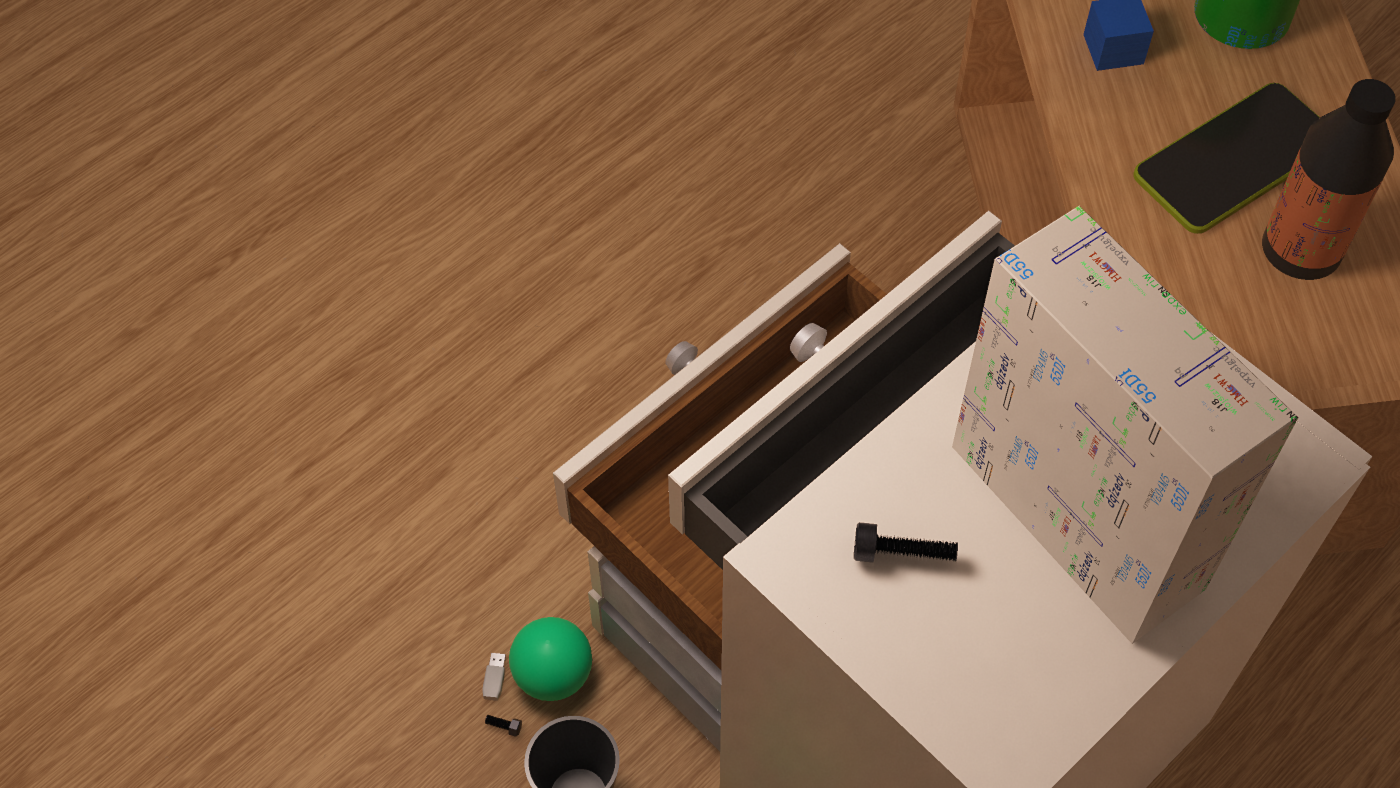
In this image, which is closer: the spot at pixel (1291, 588) or the bolt at (505, 724)?
It looks like the spot at pixel (1291, 588) is nearer.
Can you tell if the ball at (550, 658) is more than 4 m away from the camera? True or false?
False
How far into the scene is the bottle at (1331, 184), counting from the camera? No need to be exact.
Looks like 1.3 m.
How much distance separates the camera from the spot at pixel (614, 318)? No need to be exact.
Roughly 1.7 m.
Calculate the distance from the bolt at (505, 724) to the spot at pixel (273, 684). No need to be exact.
~0.2 m
Estimate the real-world distance between the bottle at (1331, 184) and the ball at (550, 658). No need to be exact.
About 0.7 m, straight-line.
